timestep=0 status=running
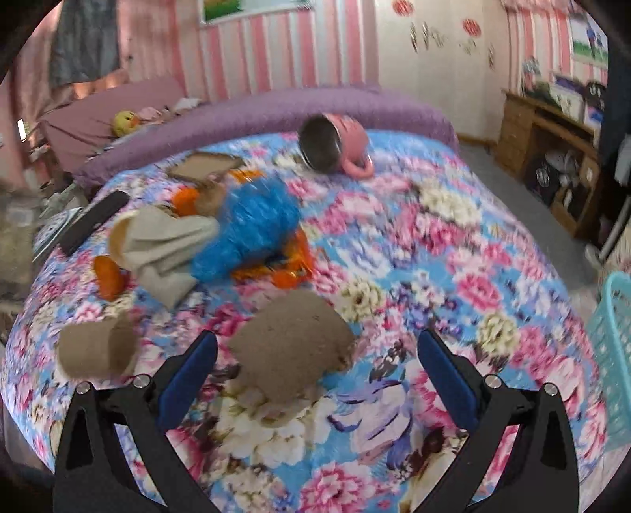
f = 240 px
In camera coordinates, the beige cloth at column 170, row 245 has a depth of 6.1 inches.
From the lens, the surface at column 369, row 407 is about 4.1 inches away.
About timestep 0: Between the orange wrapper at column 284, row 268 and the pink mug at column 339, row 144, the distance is 6.6 inches.
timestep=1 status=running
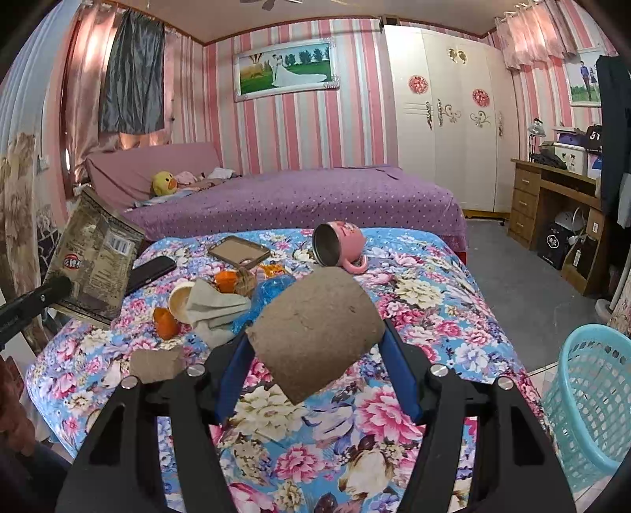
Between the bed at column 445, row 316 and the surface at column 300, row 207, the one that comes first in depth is the bed at column 445, row 316.
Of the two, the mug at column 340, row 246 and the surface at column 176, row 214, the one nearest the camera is the mug at column 340, row 246.
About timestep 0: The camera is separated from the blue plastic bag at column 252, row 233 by 6.1 inches.
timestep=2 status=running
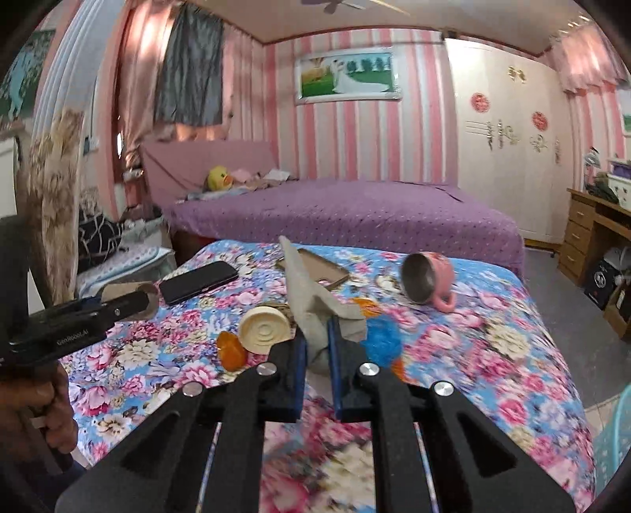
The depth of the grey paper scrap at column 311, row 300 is 4.4 inches.
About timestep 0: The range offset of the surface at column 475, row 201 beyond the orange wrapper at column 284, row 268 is 2.1 inches.
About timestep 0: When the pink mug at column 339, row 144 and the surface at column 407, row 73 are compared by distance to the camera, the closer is the pink mug at column 339, row 144.
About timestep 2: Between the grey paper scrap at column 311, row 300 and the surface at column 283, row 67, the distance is 139.5 inches.
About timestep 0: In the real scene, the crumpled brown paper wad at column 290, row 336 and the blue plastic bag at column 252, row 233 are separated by 2.9 inches, point to point.
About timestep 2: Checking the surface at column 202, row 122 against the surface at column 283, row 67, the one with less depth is the surface at column 202, row 122.
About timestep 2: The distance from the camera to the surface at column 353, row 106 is 98.4 inches.
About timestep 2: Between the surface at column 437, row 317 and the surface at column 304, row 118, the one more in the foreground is the surface at column 437, row 317.
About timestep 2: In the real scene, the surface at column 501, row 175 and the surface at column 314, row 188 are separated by 72.7 inches, point to point.
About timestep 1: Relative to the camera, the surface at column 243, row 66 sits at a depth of 90.8 inches.
